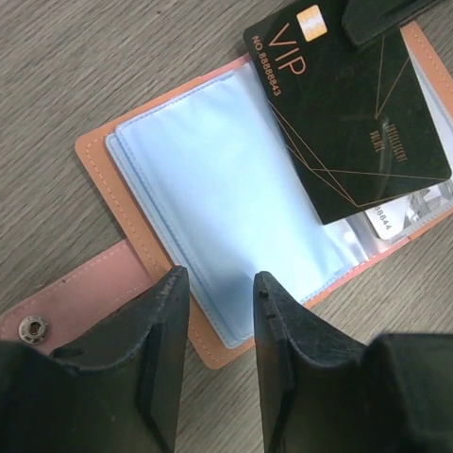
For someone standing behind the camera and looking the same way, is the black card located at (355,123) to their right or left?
right

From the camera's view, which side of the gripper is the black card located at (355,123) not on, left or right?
left

